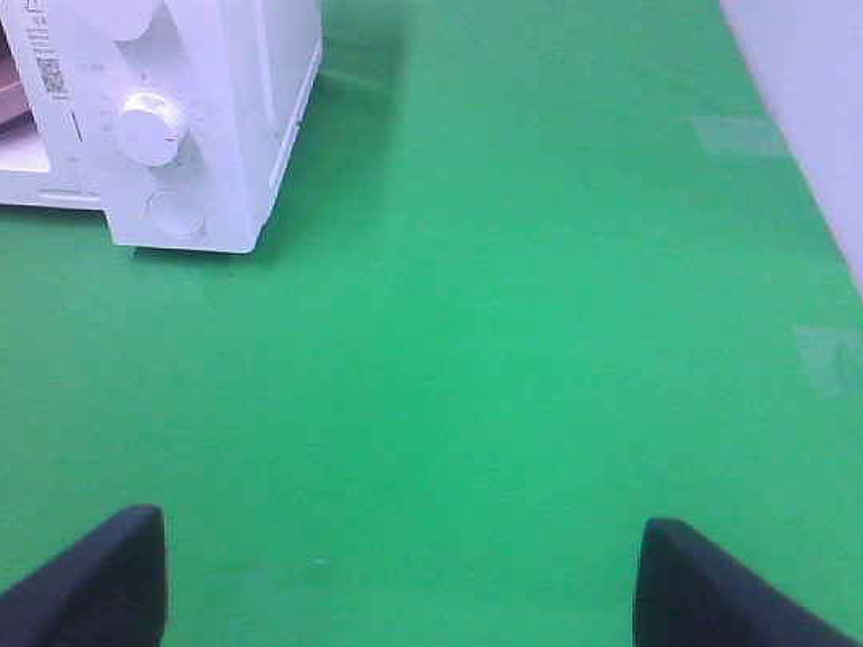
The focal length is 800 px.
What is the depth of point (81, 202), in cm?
51.0
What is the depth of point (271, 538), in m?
0.395
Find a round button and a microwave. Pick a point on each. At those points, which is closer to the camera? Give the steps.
Round button: pixel (175, 210), depth ≈ 49.4 cm
Microwave: pixel (149, 113), depth ≈ 43.4 cm
Compare the depths: 43.4 < 49.4
Closer to the camera: microwave
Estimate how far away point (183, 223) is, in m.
0.501
